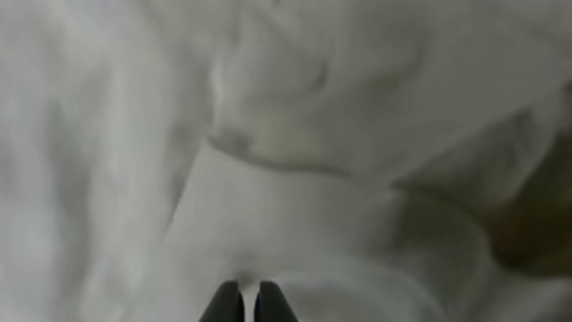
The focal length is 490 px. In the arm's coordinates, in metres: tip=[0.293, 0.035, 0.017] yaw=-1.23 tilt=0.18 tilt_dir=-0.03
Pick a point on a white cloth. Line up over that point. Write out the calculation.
White cloth: pixel (342, 76)
Spot straight below the gripper: (244, 245)
Gap right in the image ≈ 0.023 m
Gap up in the image ≈ 0.040 m
Image right, in the arm's axes = (cos(yaw), sin(yaw)) = (cos(-1.23), sin(-1.23)) = (0.334, -0.942)
Image up, in the arm's axes = (-sin(yaw), cos(yaw)) = (0.942, 0.334)
Move = gap right * image right + gap up * image up = 0.023 * (0.334, -0.942) + 0.040 * (0.942, 0.334) = (0.045, -0.008) m
Goal = tip + move = (0.293, 0.035) + (0.045, -0.008) = (0.338, 0.027) m
Distance to move = sqrt(0.045^2 + (-0.008)^2) = 0.046 m
Lined up before moving (within 0.02 m)? 0.046 >= 0.02, so no
